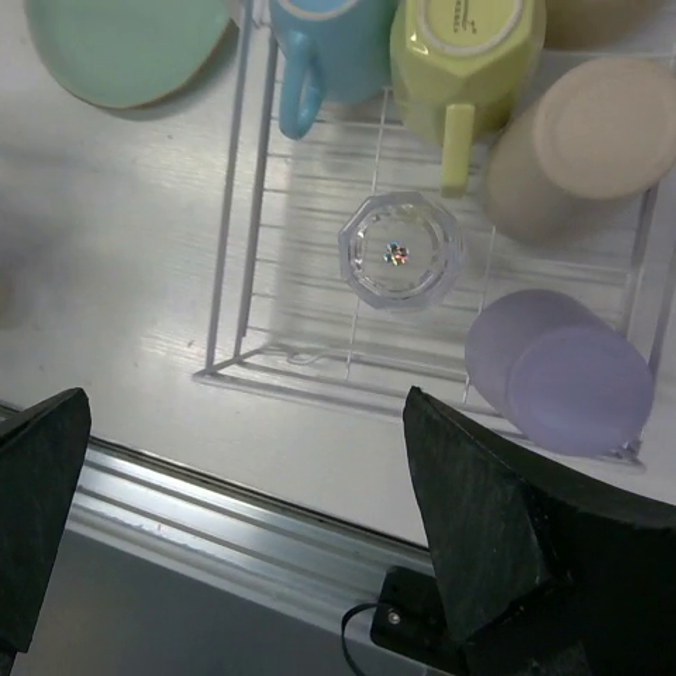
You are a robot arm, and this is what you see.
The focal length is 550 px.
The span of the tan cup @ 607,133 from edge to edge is 5.7cm.
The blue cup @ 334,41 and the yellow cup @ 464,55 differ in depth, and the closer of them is the yellow cup.
